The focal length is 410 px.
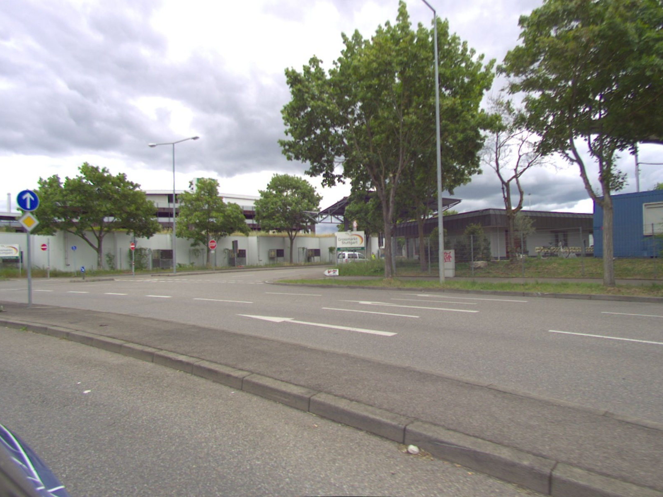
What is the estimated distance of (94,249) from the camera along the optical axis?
44.6 metres

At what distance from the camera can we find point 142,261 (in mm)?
47829

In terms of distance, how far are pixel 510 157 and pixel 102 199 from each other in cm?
3742

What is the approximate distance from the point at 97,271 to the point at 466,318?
139ft

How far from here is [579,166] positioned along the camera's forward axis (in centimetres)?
1346

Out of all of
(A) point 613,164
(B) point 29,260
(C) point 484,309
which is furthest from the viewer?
(B) point 29,260

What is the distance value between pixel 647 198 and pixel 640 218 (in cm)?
88

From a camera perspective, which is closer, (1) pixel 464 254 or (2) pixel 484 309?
(2) pixel 484 309

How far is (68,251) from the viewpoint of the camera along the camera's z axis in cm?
4247

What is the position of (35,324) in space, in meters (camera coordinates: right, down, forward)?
(-6.21, 1.56, 8.99)

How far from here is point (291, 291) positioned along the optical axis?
1912cm

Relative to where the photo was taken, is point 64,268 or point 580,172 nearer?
point 580,172

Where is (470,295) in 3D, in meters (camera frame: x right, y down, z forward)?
(5.08, 1.65, 14.82)

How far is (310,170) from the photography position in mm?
22649

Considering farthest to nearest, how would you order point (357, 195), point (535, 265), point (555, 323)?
point (357, 195), point (535, 265), point (555, 323)

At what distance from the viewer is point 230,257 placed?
5667 cm

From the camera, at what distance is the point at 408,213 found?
105ft

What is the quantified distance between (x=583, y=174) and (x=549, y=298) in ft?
14.0

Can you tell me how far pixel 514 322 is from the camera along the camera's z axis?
25.8 feet

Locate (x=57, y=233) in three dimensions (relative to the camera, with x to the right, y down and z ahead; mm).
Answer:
(-27571, -1497, 43043)

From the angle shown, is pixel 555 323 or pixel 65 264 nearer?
pixel 555 323

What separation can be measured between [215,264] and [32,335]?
4678cm

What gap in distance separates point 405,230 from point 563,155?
21.9 meters
